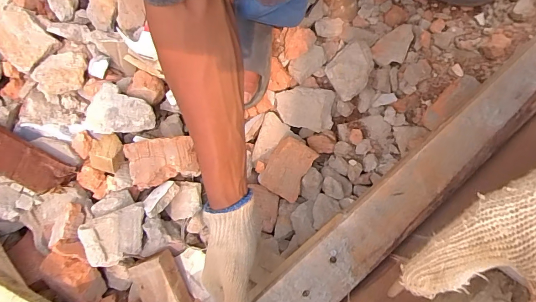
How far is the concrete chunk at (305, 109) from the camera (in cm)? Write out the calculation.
Endpoints: (275, 98), (335, 98)
Physical size: about 9.4 cm
Size in pixels = 335 - 275 = 60 px
Focal length: about 350 px
Depth = focal length * physical size / size in pixels = 350 * 9.4 / 60 = 54.8 cm
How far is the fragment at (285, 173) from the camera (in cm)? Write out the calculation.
Endpoints: (301, 140), (273, 193)
Physical size: about 9.0 cm
Size in pixels = sqrt((301 - 273)^2 + (193 - 140)^2) = 60 px
Depth = focal length * physical size / size in pixels = 350 * 9.0 / 60 = 52.5 cm
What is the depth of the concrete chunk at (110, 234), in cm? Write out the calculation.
Endpoints: (79, 239), (144, 214)
Physical size: about 10.2 cm
Size in pixels = sqrt((144 - 79)^2 + (239 - 214)^2) = 70 px
Depth = focal length * physical size / size in pixels = 350 * 10.2 / 70 = 51.0 cm
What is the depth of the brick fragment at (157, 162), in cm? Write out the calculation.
Endpoints: (128, 168), (195, 151)
Physical size: about 10.6 cm
Size in pixels = sqrt((195 - 128)^2 + (168 - 151)^2) = 69 px
Depth = focal length * physical size / size in pixels = 350 * 10.6 / 69 = 53.8 cm
